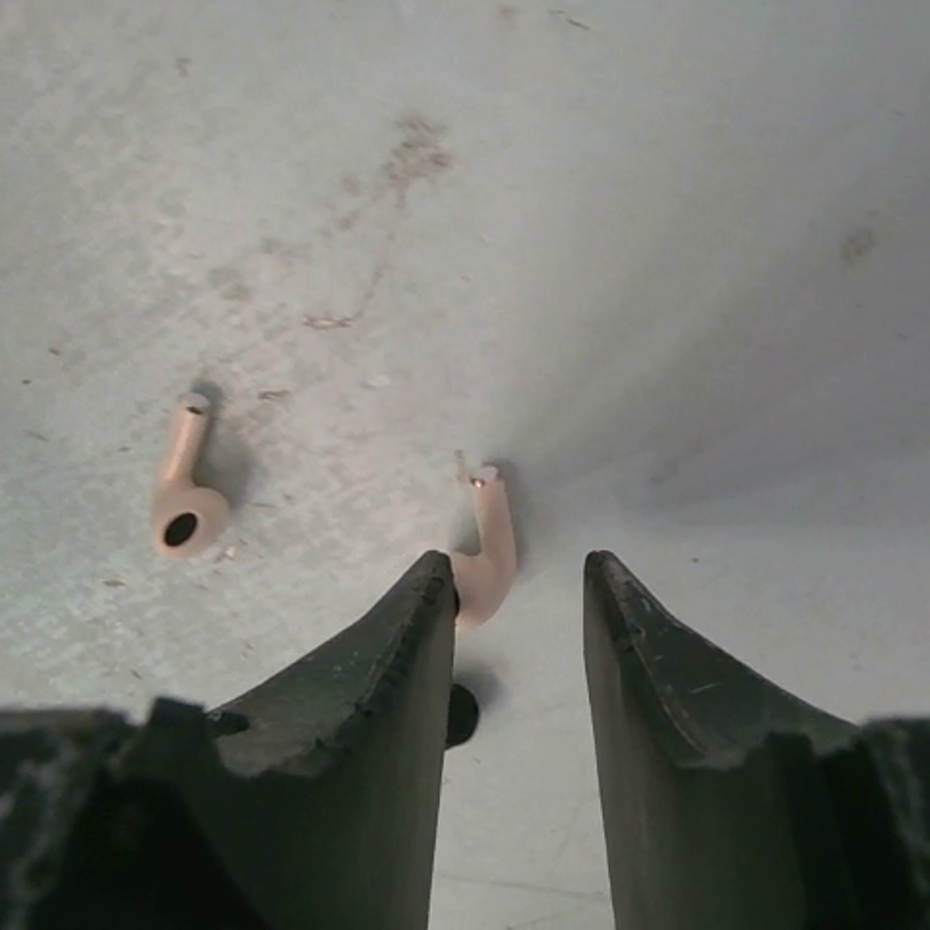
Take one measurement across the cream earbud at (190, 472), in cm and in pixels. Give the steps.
Real size: about 3.0 cm
Endpoints: (190, 394), (190, 555)
Size in the image = 555 - 394 = 161 px
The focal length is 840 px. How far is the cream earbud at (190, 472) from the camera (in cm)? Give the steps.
Distance = focal length * real size / size in the image = 840 * 3.0 / 161 = 15.7 cm
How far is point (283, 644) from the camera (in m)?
0.183
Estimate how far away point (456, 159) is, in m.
0.132
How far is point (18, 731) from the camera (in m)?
0.035
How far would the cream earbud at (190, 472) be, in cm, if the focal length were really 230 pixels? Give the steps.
Distance = focal length * real size / size in the image = 230 * 3.0 / 161 = 4.3 cm
